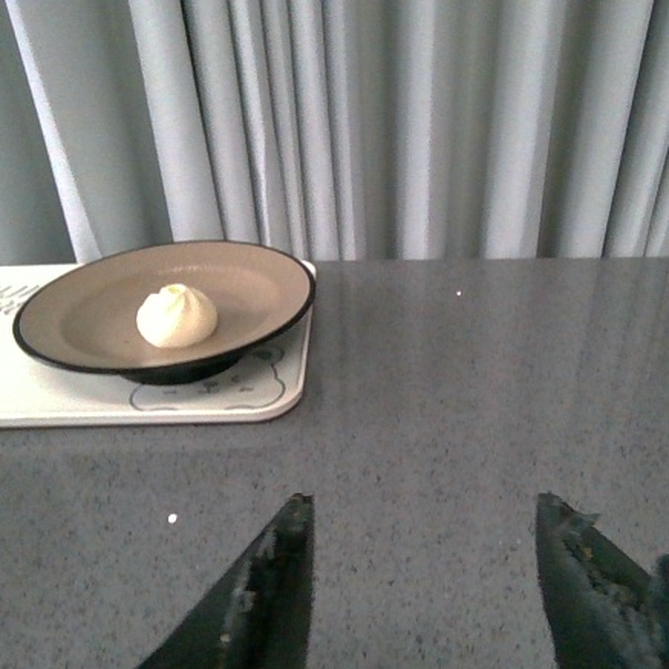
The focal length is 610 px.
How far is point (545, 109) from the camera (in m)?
0.584
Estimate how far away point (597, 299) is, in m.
0.591
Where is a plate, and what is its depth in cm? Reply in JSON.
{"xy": [77, 325], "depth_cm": 47.4}
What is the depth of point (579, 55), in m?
0.585
